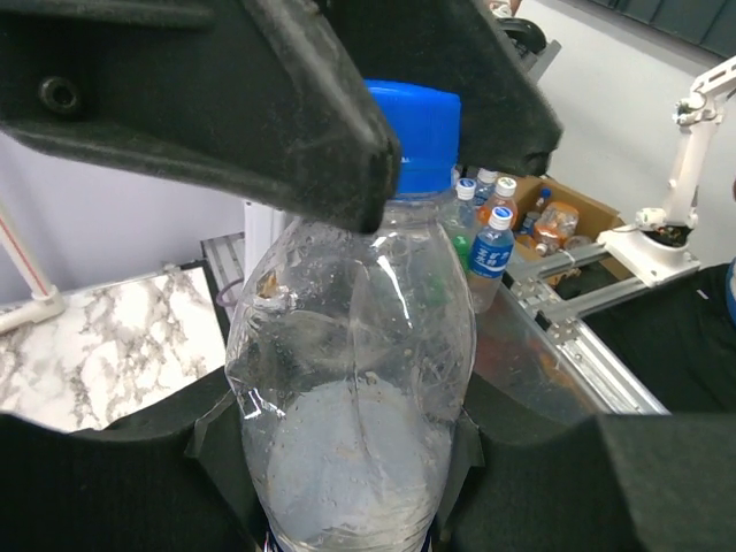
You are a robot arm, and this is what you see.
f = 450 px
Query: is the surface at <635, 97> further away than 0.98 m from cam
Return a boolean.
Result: true
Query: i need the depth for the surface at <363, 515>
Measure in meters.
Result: It's roughly 0.083 m from the lens.
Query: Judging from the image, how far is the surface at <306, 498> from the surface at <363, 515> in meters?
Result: It's about 0.011 m.
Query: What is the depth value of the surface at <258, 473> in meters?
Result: Close to 0.089 m.
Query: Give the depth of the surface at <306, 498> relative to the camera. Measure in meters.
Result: Depth: 0.085 m.
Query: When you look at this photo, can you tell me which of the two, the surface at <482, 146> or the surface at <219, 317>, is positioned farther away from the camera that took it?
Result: The surface at <219, 317>, it's more distant.
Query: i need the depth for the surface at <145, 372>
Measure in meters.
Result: Estimated at 0.664 m.
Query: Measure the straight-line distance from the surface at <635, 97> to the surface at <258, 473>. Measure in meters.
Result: I'd say 2.586 m.
